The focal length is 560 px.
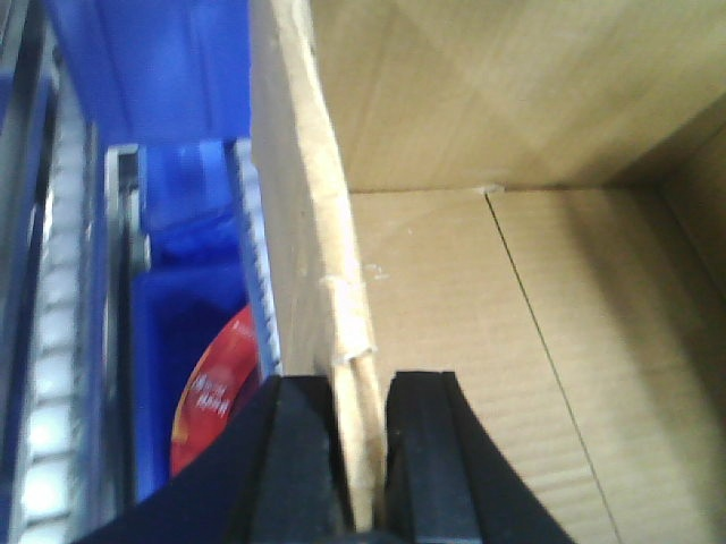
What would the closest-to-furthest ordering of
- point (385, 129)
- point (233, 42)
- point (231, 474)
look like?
1. point (231, 474)
2. point (385, 129)
3. point (233, 42)

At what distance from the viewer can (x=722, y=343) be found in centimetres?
36.4

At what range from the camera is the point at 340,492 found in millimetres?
82

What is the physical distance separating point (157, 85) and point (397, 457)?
0.490 m

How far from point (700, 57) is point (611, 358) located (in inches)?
7.01

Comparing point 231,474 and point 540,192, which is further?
point 540,192

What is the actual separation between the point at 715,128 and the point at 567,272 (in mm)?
133

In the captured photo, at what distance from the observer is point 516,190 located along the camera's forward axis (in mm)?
394

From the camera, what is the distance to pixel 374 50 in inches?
10.09

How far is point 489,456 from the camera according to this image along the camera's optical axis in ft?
0.272

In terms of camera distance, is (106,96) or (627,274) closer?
(627,274)

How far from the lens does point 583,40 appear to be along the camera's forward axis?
0.276 m

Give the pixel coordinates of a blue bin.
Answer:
(180, 285)

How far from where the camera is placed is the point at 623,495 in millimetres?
305

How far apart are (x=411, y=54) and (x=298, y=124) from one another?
16.1 cm

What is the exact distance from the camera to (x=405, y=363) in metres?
0.312

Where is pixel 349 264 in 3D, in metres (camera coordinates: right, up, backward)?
(0.000, -0.003, -0.106)

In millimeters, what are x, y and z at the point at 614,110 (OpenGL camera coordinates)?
(156, 81, -334)
